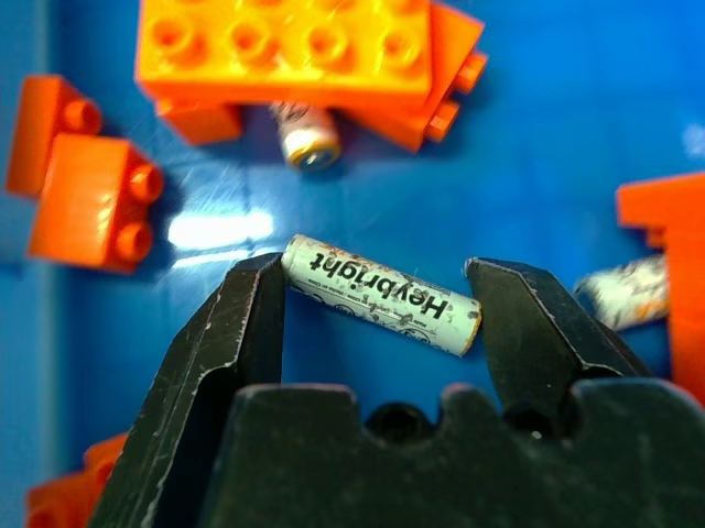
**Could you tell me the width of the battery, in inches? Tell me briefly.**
Probably around 0.5 inches.

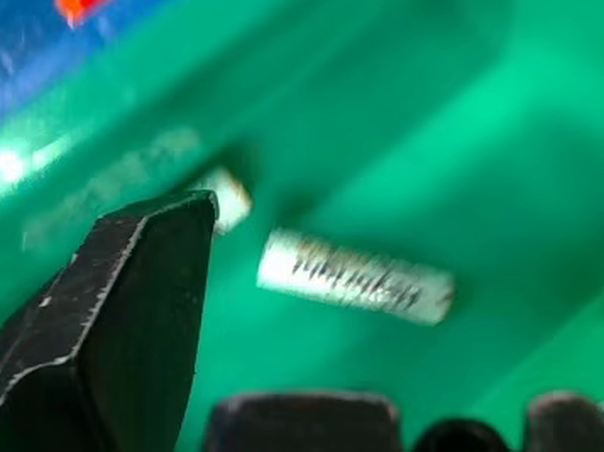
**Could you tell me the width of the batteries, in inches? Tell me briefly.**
Probably around 0.6 inches.

